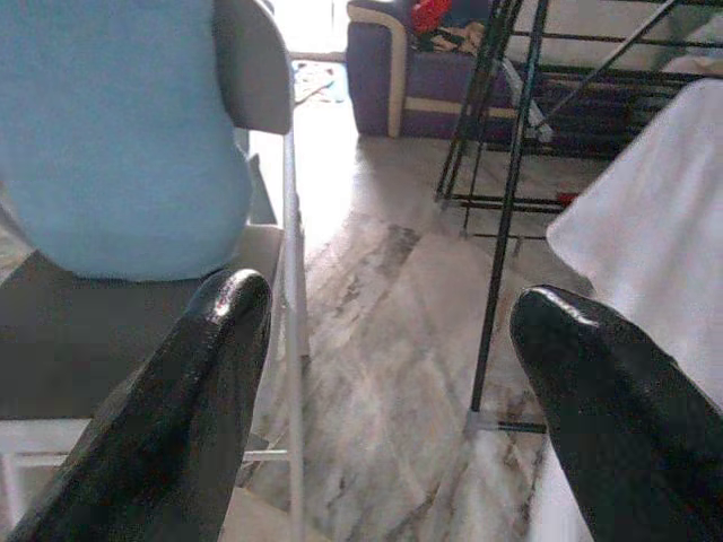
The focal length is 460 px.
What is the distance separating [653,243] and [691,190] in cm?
4.5

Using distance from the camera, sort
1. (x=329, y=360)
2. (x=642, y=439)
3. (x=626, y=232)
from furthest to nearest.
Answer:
(x=329, y=360) → (x=626, y=232) → (x=642, y=439)

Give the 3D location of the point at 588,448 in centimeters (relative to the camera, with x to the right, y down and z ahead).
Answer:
(3.7, 2.9, 7.5)

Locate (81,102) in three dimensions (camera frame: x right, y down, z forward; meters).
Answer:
(-0.293, -0.174, 0.470)

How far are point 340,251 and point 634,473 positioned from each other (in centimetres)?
114.8

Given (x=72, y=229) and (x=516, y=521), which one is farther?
(x=516, y=521)

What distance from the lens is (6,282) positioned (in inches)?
21.73

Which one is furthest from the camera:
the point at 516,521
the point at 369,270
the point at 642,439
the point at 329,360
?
the point at 369,270

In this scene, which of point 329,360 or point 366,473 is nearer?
point 366,473

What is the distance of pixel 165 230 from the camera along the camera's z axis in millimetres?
528

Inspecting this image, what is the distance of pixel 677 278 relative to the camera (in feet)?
1.07

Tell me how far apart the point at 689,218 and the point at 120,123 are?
1.722 feet

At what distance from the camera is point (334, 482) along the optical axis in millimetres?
763

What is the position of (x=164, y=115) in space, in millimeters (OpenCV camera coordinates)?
(-213, -164, 482)

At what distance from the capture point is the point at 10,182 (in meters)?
0.50

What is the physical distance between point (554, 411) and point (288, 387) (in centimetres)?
57.1

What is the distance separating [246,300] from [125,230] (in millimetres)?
508

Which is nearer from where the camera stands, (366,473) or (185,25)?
(185,25)

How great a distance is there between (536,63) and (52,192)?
633 millimetres

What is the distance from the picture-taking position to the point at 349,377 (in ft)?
3.00

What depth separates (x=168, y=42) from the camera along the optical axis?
464 mm

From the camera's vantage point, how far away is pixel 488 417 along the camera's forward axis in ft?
2.83

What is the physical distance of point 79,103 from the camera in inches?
18.48
